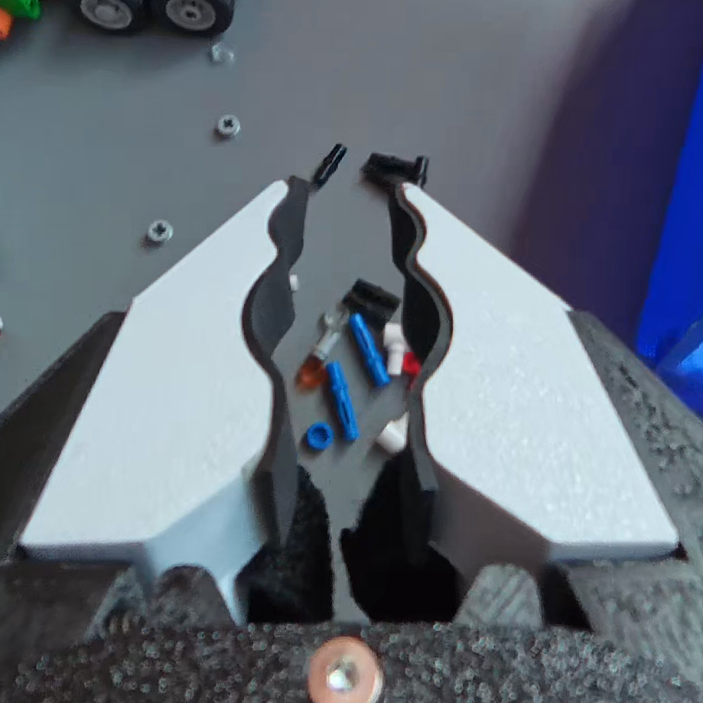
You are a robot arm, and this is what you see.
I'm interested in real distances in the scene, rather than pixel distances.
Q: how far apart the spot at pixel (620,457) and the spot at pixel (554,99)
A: ~182 mm
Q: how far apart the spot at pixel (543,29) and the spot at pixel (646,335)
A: ~127 mm
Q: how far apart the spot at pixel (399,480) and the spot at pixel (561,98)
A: ~148 mm
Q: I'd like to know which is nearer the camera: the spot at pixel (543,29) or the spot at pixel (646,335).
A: the spot at pixel (646,335)
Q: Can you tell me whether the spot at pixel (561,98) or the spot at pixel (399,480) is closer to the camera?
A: the spot at pixel (399,480)
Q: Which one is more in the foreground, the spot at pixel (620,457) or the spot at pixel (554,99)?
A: the spot at pixel (620,457)
